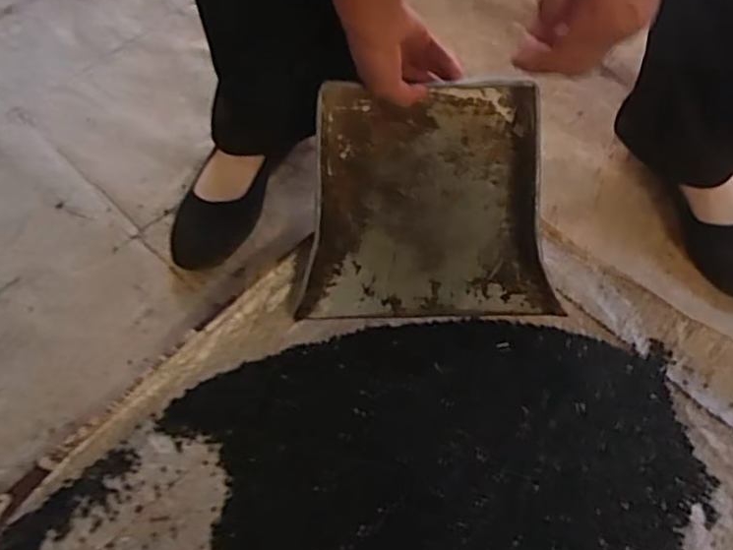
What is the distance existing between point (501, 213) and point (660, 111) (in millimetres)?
188

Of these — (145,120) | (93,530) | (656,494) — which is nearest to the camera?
(656,494)

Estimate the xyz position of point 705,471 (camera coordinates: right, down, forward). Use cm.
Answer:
(29.7, 17.0, 55.5)

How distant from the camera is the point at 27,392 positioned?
675mm

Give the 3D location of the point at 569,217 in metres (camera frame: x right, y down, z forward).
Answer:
(0.230, -0.065, 0.702)

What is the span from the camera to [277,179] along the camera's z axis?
2.461 feet

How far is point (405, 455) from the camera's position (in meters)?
0.559

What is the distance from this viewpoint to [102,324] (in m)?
0.700

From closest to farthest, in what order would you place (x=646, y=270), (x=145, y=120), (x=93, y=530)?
(x=93, y=530) → (x=646, y=270) → (x=145, y=120)

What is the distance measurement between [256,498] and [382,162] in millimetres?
334

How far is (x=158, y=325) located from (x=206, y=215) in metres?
0.130

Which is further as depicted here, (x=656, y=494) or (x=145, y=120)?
(x=145, y=120)

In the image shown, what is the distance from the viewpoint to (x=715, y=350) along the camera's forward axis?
58.7 cm

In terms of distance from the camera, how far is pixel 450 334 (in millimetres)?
654

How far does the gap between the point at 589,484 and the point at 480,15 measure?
0.626 meters

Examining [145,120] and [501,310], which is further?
[145,120]

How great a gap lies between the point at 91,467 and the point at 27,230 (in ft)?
0.965

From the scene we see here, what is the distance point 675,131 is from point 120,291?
1.961ft

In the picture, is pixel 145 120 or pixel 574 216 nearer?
pixel 574 216

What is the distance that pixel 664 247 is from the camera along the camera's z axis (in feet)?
2.203

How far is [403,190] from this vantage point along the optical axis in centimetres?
65.9

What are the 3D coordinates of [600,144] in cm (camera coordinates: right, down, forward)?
(28.2, -15.7, 73.3)

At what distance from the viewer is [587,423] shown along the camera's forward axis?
568 mm
